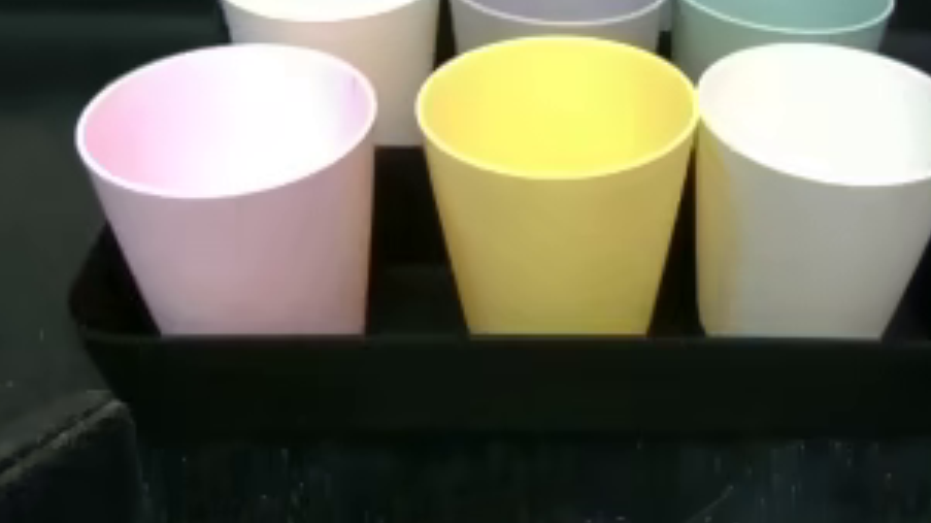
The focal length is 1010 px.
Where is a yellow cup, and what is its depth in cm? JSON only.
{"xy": [558, 116], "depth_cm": 30.6}
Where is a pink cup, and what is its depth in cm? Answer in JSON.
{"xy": [221, 137], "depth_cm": 29.6}
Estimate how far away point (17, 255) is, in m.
0.356
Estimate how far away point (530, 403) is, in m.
0.282
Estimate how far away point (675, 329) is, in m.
0.322
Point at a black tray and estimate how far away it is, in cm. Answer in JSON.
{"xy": [406, 379], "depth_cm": 27.4}
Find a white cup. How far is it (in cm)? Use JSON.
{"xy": [833, 128], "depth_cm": 31.1}
